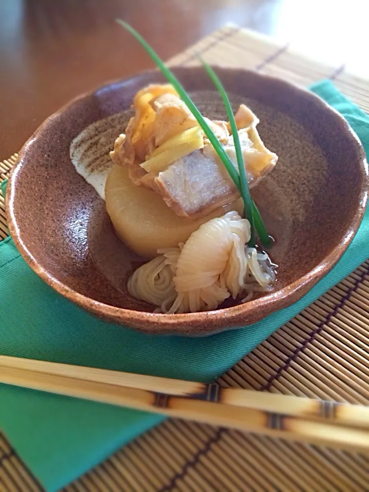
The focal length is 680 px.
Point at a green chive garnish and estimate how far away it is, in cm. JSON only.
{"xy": [211, 136], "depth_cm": 28.5}
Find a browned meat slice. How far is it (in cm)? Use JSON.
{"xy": [211, 176], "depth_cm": 30.5}
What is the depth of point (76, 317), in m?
0.29
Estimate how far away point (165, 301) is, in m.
0.31
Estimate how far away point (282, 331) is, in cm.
29.6
